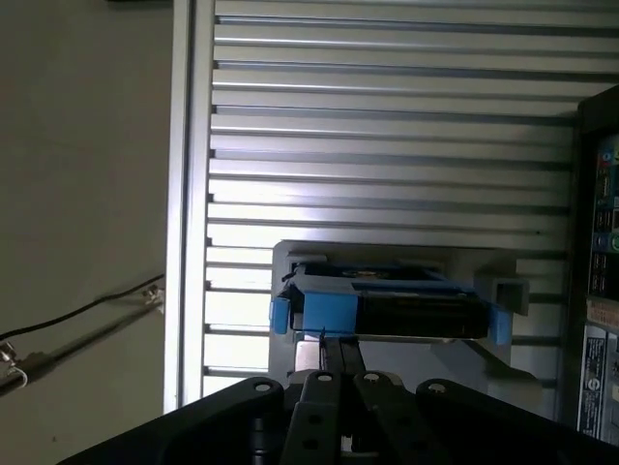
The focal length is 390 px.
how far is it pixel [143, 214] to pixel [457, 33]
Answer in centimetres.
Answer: 101.6 centimeters
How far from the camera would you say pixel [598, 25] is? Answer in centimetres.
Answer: 33.0 centimeters
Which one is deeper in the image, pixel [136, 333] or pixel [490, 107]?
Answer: pixel [136, 333]
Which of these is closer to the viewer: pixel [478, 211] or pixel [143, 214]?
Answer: pixel [478, 211]
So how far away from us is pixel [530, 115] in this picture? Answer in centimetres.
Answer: 33.4 centimeters
